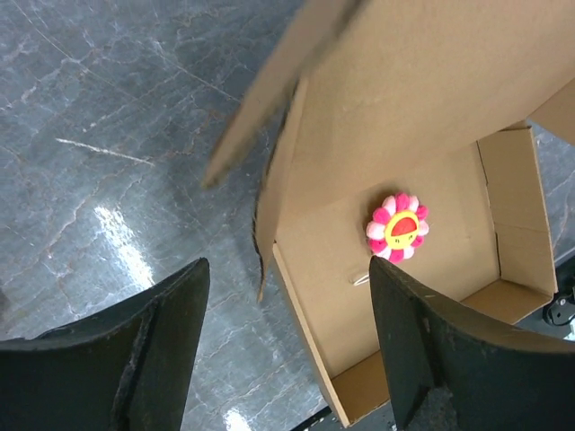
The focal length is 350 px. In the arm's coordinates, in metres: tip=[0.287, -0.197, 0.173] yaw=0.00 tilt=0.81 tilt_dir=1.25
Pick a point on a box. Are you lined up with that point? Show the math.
Box: at (411, 94)
Spot straight below the gripper: (231, 216)
Gap right in the picture ≈ 0.059 m
Gap up in the picture ≈ 0.073 m
Picture right, in the arm's axes = (cos(yaw), sin(yaw)) = (cos(0.00), sin(0.00)) = (1.000, 0.000)
Picture up, in the arm's axes = (-sin(yaw), cos(yaw)) = (0.000, 1.000)
Move = gap right × picture right + gap up × picture up = 0.059 × (1.000, 0.000) + 0.073 × (0.000, 1.000) = (0.059, 0.073) m
New position = tip + move = (0.287, -0.197) + (0.059, 0.073) = (0.346, -0.124) m
Distance to move = √(0.059² + 0.073²) = 0.094 m
Lined up (within 0.02 m)? 0.094 ≥ 0.02, so no
